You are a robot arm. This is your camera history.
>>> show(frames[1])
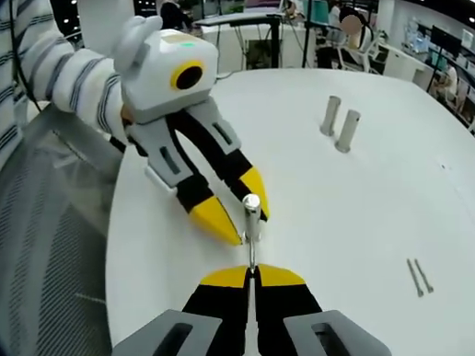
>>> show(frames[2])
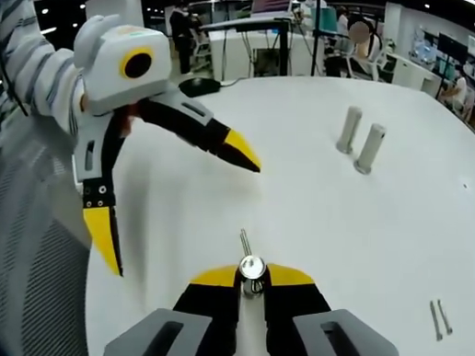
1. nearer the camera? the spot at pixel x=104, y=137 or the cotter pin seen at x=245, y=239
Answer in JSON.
{"answer": "spot at pixel x=104, y=137"}
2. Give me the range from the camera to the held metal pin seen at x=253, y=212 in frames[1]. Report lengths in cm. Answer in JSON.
{"answer_cm": 14.2}
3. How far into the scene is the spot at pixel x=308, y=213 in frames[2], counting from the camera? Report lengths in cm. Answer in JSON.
{"answer_cm": 18.1}
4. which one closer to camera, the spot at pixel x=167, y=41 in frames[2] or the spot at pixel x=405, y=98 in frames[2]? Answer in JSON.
{"answer": "spot at pixel x=167, y=41 in frames[2]"}
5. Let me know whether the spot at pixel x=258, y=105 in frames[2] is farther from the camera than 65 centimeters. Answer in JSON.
{"answer": false}
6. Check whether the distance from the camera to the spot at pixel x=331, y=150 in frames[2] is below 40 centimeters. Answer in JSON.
{"answer": true}
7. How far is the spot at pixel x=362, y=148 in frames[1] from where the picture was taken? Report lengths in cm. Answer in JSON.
{"answer_cm": 26.8}
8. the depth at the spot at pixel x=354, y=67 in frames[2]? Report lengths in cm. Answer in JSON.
{"answer_cm": 152.9}
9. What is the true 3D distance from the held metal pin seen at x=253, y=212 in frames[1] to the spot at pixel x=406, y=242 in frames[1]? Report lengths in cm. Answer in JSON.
{"answer_cm": 19.7}
